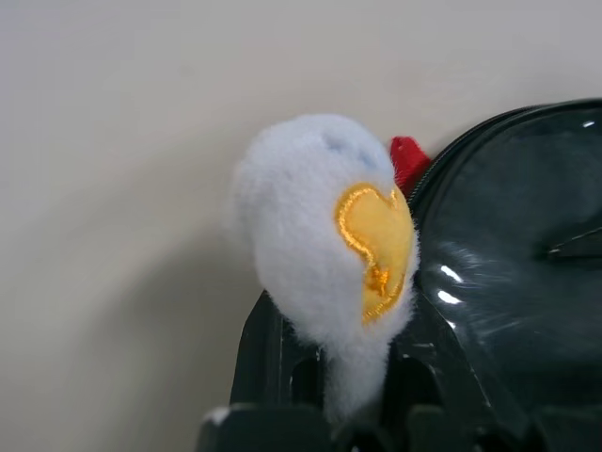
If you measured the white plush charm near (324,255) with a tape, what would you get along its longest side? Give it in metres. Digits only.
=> 0.049
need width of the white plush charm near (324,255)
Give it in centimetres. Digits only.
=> 3.0
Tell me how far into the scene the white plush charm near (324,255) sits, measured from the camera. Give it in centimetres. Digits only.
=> 5.8
